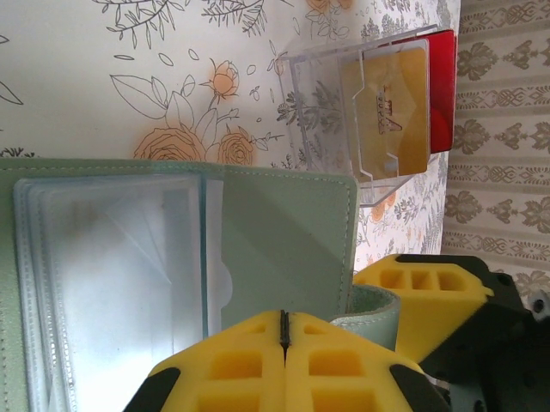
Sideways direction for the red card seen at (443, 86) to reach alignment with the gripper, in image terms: left.
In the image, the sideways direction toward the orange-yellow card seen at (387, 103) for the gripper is right.
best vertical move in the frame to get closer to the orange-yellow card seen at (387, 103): up
